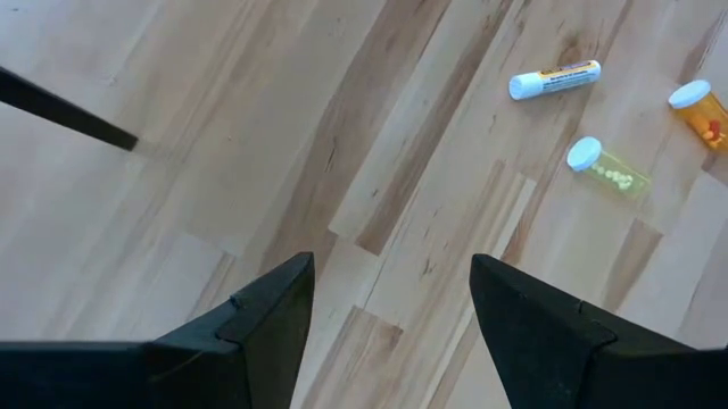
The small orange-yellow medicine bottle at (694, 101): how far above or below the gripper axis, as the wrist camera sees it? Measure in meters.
0.035 meters up

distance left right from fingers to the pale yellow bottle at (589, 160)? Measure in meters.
0.163 meters right

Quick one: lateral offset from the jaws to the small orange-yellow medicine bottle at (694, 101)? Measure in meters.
0.262 meters right

